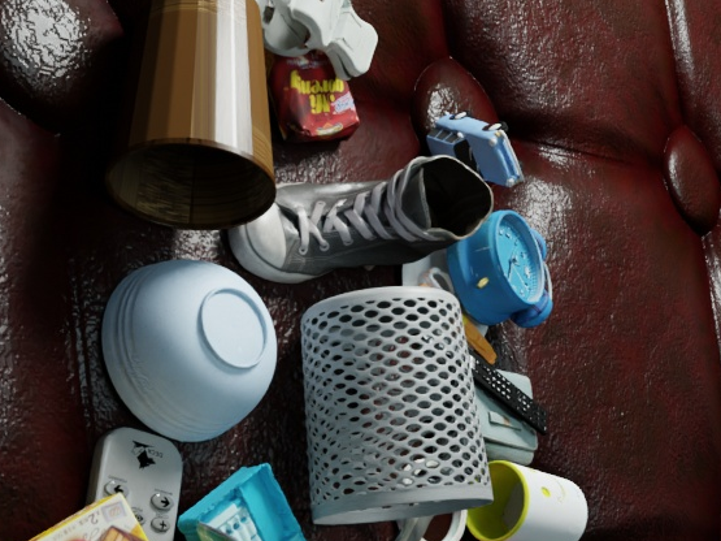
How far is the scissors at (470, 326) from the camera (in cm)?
121.7
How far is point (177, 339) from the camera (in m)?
0.909
